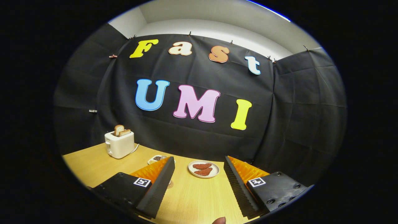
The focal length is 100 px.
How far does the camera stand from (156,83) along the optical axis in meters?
0.781

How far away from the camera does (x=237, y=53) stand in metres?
0.822

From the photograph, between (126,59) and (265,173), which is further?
(126,59)

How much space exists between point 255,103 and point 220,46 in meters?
0.754

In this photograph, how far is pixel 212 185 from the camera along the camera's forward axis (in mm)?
412

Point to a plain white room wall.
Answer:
(199, 26)

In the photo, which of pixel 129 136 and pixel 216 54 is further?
pixel 216 54

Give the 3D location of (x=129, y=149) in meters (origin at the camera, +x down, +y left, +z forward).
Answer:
(0.268, 0.510, 0.549)

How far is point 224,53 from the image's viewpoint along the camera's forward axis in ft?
2.678

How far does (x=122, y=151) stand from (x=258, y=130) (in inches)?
44.10

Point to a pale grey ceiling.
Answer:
(224,12)

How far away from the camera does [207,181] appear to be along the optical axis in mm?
443

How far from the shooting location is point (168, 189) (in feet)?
1.065

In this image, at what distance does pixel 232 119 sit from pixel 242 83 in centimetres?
39.3

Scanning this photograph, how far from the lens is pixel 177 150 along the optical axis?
816 mm

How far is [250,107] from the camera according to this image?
83.7 cm

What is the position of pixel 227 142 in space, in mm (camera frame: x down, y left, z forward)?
(262, -227, 838)

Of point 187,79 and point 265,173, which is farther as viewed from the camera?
point 187,79

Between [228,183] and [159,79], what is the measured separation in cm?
100.7
